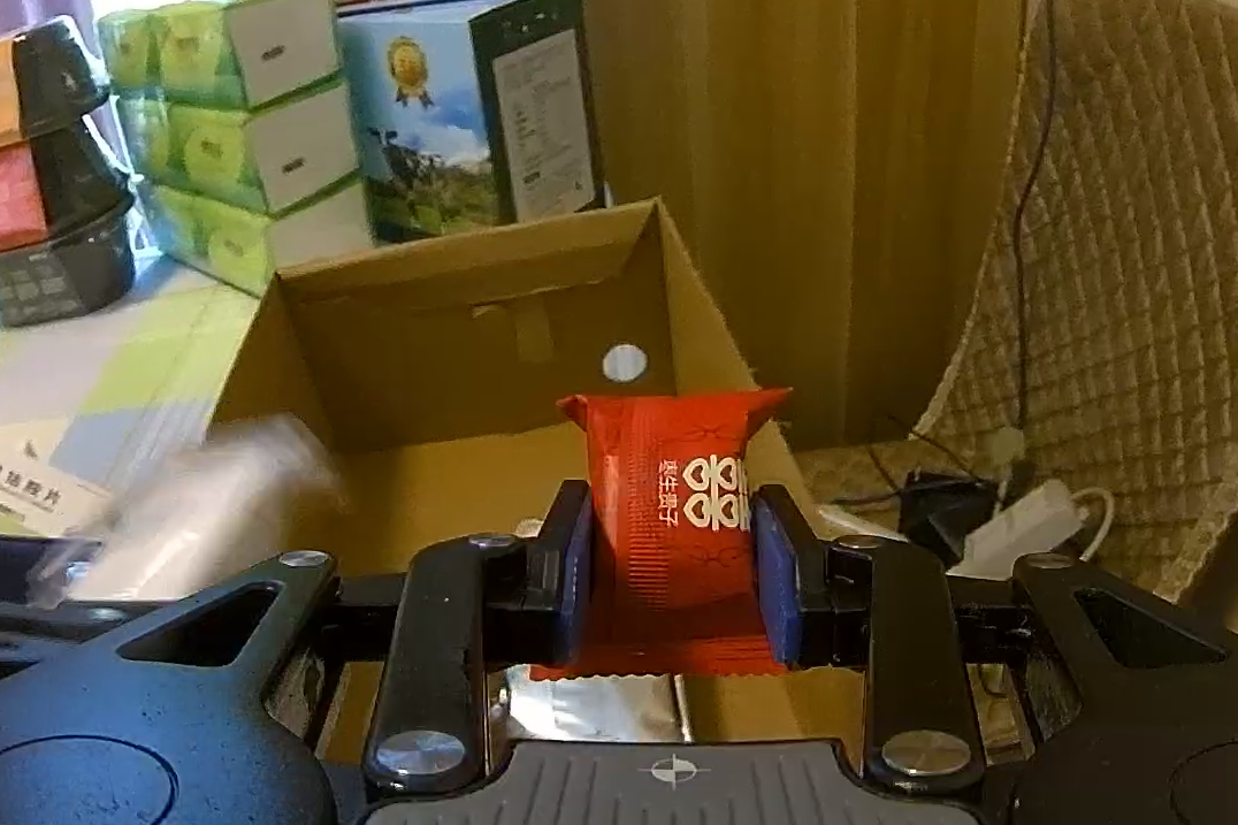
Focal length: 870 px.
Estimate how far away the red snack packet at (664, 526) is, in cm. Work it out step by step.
True size ≈ 4.7 cm
Endpoints: (661, 673), (667, 397)
Apparent size = √((667 − 661)² + (673 − 397)²) = 276 px
Distance from the camera = focal length × true size / apparent size = 870 × 4.7 / 276 = 14.8 cm
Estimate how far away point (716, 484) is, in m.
0.136
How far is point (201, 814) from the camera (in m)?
0.045
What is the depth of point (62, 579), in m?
0.166
